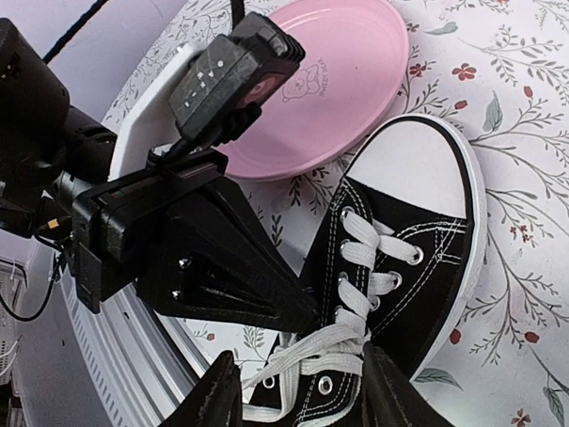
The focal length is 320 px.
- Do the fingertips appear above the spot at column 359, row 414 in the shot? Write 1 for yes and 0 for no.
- 1.
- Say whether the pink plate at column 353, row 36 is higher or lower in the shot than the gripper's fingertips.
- The pink plate at column 353, row 36 is higher in the shot.
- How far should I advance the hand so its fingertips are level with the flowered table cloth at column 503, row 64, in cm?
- Roughly 13.9 cm ahead of the tips.
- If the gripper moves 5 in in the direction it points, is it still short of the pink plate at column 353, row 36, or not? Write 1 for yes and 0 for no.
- 1
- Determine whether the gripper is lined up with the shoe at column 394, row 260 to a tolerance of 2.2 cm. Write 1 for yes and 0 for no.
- 0
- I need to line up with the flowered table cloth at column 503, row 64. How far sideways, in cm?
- Looks like 14.4 cm to the right.
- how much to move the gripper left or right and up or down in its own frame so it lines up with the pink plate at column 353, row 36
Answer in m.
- You'd move 0.048 m to the right and 0.108 m up.
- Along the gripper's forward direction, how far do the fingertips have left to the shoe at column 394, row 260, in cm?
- Approximately 6.0 cm.
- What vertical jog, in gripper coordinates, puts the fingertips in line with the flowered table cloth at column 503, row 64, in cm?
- The gripper should go 9.7 cm up.
